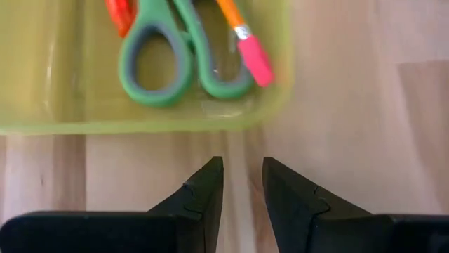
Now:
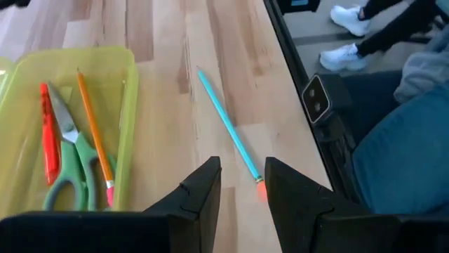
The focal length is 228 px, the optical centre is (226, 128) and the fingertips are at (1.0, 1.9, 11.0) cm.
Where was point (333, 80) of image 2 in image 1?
out of view
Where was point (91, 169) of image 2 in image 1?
[194, 8]
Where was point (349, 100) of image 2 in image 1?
out of view
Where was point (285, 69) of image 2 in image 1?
out of view
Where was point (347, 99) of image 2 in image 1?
out of view
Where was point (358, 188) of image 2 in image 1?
out of view
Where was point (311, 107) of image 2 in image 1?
out of view
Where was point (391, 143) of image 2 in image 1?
out of view
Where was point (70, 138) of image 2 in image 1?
out of view
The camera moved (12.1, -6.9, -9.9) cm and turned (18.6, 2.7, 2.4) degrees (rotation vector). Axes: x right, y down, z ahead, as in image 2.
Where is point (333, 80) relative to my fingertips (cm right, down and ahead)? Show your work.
In image 1: out of view, so can't triangulate
Depth by eye ≈ 24.6 cm
Right of the camera ≈ 11.7 cm
Down from the camera ≈ -5.2 cm
Offset = (right, down, depth) − fingertips = (11.7, -5.2, 24.6) − (1.0, 1.9, 11.0) = (10.7, -7.1, 13.6) cm
Would the fingertips close on that exact spot? no
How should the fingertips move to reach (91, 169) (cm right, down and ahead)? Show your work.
In image 1: (194, 8)
Lens distortion: small
Corrected for the turn = (194, 8) rotated by (-18.6, -2.7, -2.4) degrees = (184, 92)
Disparity in x = 184 − 91 = 93 px
Pixels from centre = 184 − 226 = -42 px
Depth = (focal length × move right − pixels from centre × move ahead) ÷ disparity = (228 × 12.1 − (-42) × (-9.9)) ÷ 93 = (2758.8 − 415.8) ÷ 93 = 2343 ÷ 93 = 25.2 cm
Right of the camera = (x − centre x) × depth ÷ focal length = (91 − 226) × 25.2 ÷ 228 = -14.9 cm
Down from the camera = (y − centre y) × depth ÷ focal length = (169 − 128) × 25.2 ÷ 228 = 4.5 cm
Offset = (right, down, depth) − fingertips = (-14.9, 4.5, 25.2) − (1.0, 1.9, 11.0) = (-15.9, 2.6, 14.2) cm
Would the fingertips close on that exact spot? no
